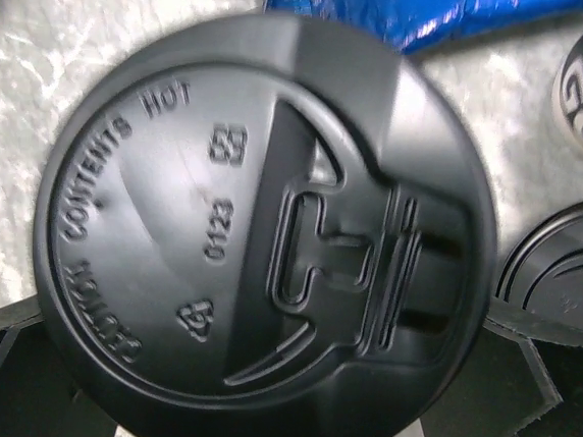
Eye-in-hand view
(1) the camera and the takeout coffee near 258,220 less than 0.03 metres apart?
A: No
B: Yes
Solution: A
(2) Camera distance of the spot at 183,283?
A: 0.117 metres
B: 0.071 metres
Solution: B
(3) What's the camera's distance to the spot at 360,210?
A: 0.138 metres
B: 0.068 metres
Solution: B
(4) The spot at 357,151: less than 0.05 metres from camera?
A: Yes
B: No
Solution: B
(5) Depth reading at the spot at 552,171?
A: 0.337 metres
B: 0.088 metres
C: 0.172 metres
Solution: C
